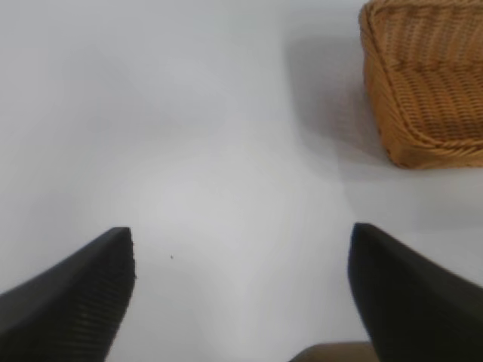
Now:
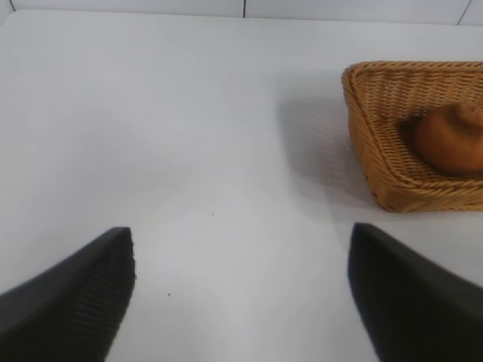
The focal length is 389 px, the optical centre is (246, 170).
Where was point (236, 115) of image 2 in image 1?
[239, 59]
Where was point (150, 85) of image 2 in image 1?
[144, 25]
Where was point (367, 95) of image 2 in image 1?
[386, 36]
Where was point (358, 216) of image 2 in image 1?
[369, 173]
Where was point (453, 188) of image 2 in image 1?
[475, 147]
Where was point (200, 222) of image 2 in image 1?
[201, 180]
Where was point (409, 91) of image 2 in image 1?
[433, 31]
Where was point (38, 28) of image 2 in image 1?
out of view
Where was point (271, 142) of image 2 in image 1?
[277, 91]
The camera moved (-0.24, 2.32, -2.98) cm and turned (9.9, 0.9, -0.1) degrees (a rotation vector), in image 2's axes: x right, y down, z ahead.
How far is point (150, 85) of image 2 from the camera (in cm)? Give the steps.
In image 1: (144, 25)
Lens distortion: small
Without the rotation = (144, 25) rotated by (-9.9, -0.9, 0.1) degrees = (143, 97)
Parallax in y = 97 − 85 = 12 px
Pixels from centre = 97 − 170 = -73 px
Depth = (focal length × move down − pixels from centre × move ahead) ÷ parallax = (389 × 2.32 − (-73) × (-2.98)) ÷ 12 = (902.48 − 217.54) ÷ 12 = 684.94 ÷ 12 = 57.1 cm
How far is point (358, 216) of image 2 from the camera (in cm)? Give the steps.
In image 1: (369, 173)
Lens distortion: small
Without the rotation = (369, 173) rotated by (-9.9, -0.9, 0.1) degrees = (364, 241)
Parallax in y = 241 − 216 = 25 px
Pixels from centre = 241 − 170 = 71 px
Depth = (focal length × move down − pixels from centre × move ahead) ÷ parallax = (389 × 2.32 − 71 × (-2.98)) ÷ 25 = (902.48 − (-211.58)) ÷ 25 = 1114.06 ÷ 25 = 44.6 cm
